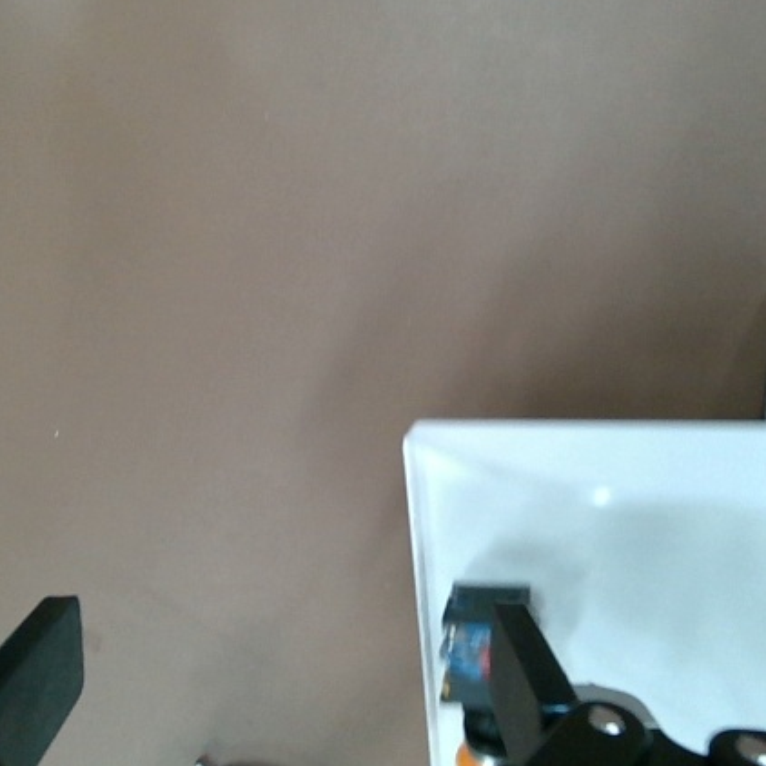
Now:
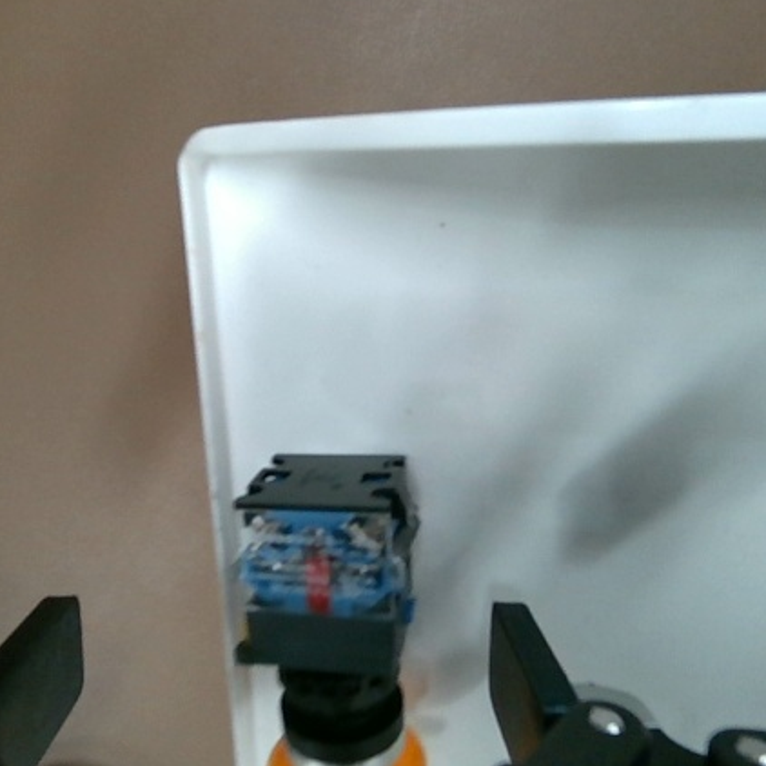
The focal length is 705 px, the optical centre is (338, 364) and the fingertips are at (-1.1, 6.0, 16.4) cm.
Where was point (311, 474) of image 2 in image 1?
[479, 599]
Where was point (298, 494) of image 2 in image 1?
[475, 613]
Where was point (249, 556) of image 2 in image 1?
[448, 648]
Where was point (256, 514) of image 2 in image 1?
[452, 623]
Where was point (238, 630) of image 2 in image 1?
[439, 686]
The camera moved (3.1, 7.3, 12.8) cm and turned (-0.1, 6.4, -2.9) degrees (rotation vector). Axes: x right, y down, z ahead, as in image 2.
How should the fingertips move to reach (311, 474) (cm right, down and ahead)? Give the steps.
In image 1: (479, 599)
Lens distortion: small
With the camera's turn undone = (479, 599) rotated by (0.1, -6.4, 2.9) degrees = (387, 599)
Parallax in y = 599 - 474 = 125 px
Pixels from centre = 599 - 364 = 235 px
Depth = (focal length * move down - pixels from centre * move ahead) / parallax = (705 * 7.3 - 235 * 12.8) / 125 = (5146.5 - 3008) / 125 = 2138.5 / 125 = 17.1 cm
Right of the camera = (x - centre x) * depth / focal length = (311 - 338) * 17.1 / 705 = -0.7 cm
Down from the camera = (y - centre y) * depth / focal length = (474 - 364) * 17.1 / 705 = 2.7 cm
From the fingertips = (right, down, depth) - fingertips = (-0.7, 2.7, 17.1) - (-1.1, 6.0, 16.4) = (0.4, -3.3, 0.7) cm
Between the fingers? no
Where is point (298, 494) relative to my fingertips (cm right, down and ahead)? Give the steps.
In image 1: (475, 613)
Lens distortion: small
With the camera's turn undone = (475, 613) rotated by (0.1, -6.4, 2.9) degrees = (382, 613)
Parallax in y = 613 - 494 = 119 px
Pixels from centre = 613 - 364 = 249 px
Depth = (focal length * move down - pixels from centre * move ahead) / parallax = (705 * 7.3 - 249 * 12.8) / 119 = (5146.5 - 3187.2) / 119 = 1959.3 / 119 = 16.5 cm
Right of the camera = (x - centre x) * depth / focal length = (298 - 338) * 16.5 / 705 = -0.9 cm
Down from the camera = (y - centre y) * depth / focal length = (494 - 364) * 16.5 / 705 = 3.0 cm
From the fingertips = (right, down, depth) - fingertips = (-0.9, 3.0, 16.5) - (-1.1, 6.0, 16.4) = (0.2, -3.0, 0.1) cm
Between the fingers? no
